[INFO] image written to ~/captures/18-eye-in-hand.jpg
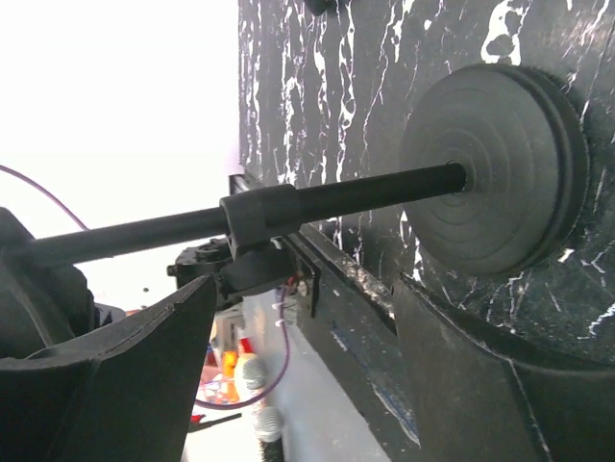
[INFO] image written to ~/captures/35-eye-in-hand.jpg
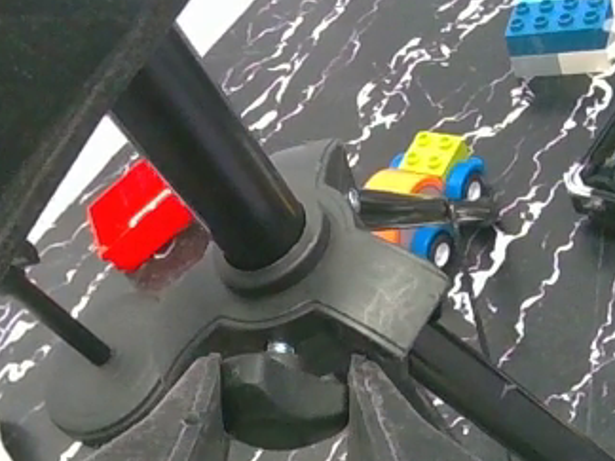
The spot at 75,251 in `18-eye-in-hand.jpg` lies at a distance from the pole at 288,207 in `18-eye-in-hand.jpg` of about eighty-three millimetres.
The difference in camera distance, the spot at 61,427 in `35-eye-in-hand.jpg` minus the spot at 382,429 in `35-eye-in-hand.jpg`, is four hundred three millimetres.
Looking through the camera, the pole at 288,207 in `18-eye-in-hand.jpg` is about one hundred sixty-one millimetres away.
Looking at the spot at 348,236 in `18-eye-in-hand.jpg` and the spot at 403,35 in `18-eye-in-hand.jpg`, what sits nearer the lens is the spot at 403,35 in `18-eye-in-hand.jpg`.
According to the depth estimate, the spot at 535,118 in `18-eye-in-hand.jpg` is one hundred sixty-four millimetres from the camera.
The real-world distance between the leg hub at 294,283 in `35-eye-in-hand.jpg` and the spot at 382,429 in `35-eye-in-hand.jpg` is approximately fifty millimetres.
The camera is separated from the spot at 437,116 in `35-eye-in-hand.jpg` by five hundred fifty millimetres.
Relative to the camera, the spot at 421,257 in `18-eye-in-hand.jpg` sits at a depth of two hundred seventy-two millimetres.
